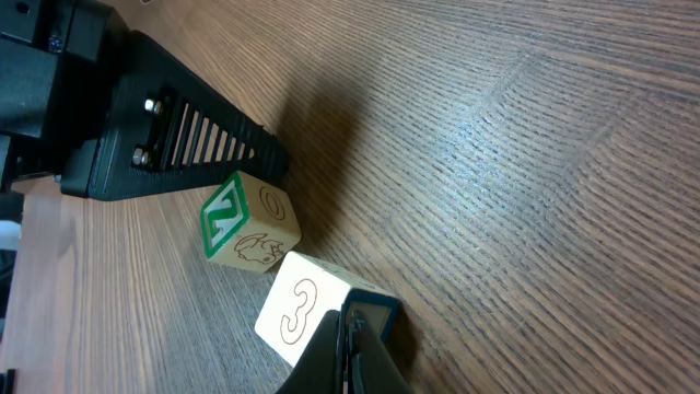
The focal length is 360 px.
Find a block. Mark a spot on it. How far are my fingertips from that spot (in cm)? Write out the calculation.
Where the fingertips would meet: at (345, 326), depth ≈ 9.5 cm
Block: at (252, 233), depth ≈ 14.1 cm
Ahead = object depth - fingertip depth = 14.1 - 9.5 = 4.6 cm
Right of the fingertips ≈ -3.7 cm
Down from the fingertips ≈ -2.0 cm
Distance = sqrt(ahead^2 + right^2 + down^2) = sqrt(4.6^2 + (-3.7)^2 + (-2.0)^2) = 6.2 cm
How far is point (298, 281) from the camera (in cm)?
10.9
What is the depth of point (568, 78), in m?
0.109
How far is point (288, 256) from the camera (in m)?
0.115
